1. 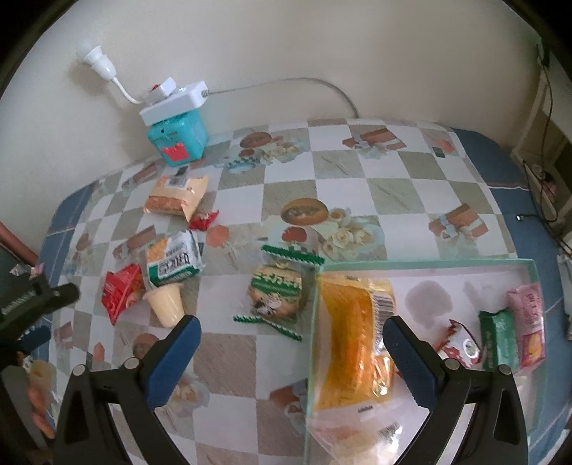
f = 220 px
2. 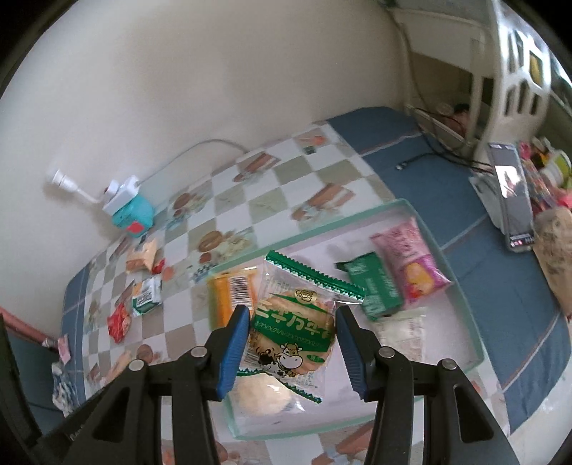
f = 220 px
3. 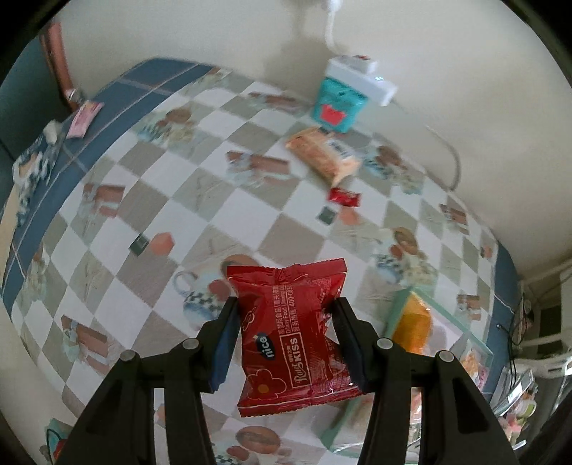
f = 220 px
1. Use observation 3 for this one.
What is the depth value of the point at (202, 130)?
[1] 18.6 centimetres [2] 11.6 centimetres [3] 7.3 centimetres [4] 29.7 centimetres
[4] 29.7 centimetres
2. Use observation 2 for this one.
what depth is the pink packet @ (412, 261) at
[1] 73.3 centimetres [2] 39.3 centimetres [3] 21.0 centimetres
[3] 21.0 centimetres
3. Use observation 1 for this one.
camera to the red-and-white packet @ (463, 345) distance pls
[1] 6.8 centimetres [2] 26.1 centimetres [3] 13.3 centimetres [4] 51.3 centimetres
[3] 13.3 centimetres
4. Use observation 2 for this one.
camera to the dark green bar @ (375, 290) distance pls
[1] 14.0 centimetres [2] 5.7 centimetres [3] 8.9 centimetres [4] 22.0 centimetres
[4] 22.0 centimetres
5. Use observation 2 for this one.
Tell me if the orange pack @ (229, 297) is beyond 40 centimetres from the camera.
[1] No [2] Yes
[1] No
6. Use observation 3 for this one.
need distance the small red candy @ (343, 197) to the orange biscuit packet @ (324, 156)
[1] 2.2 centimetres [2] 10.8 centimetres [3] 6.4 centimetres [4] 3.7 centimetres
[3] 6.4 centimetres
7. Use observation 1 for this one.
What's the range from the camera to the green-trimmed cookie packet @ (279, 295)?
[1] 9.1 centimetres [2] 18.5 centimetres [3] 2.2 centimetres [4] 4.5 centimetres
[2] 18.5 centimetres
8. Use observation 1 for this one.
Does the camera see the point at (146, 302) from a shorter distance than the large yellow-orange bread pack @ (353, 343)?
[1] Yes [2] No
[2] No
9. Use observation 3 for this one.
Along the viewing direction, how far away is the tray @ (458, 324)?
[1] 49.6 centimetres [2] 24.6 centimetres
[2] 24.6 centimetres
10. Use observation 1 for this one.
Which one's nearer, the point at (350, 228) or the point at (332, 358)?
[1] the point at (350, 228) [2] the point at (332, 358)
[2] the point at (332, 358)
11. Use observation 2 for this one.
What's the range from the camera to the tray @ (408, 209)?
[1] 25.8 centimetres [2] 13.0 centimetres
[1] 25.8 centimetres
